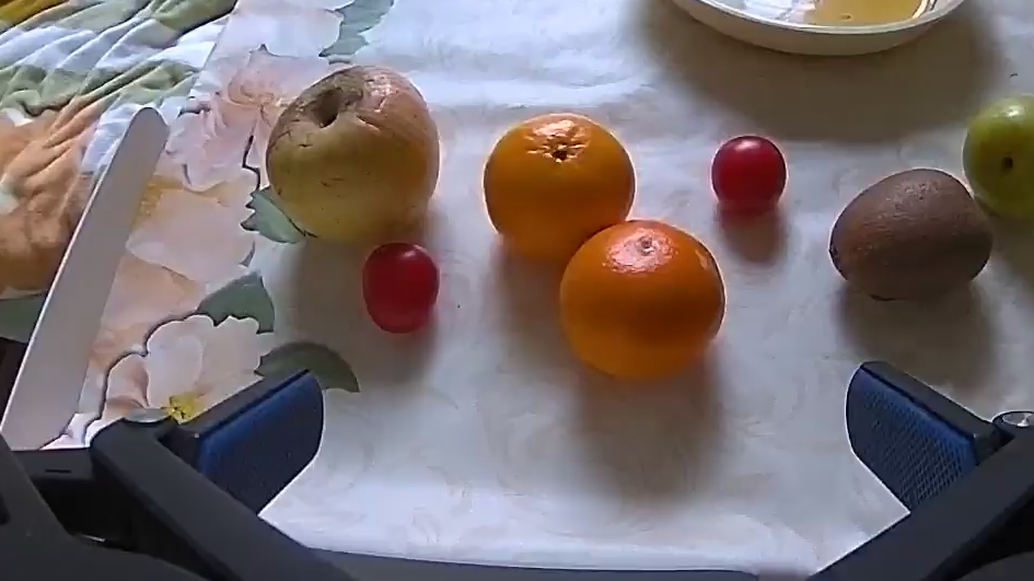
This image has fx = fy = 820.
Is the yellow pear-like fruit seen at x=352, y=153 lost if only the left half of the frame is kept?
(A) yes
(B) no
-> B
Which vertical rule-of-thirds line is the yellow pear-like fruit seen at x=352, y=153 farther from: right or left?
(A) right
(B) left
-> A
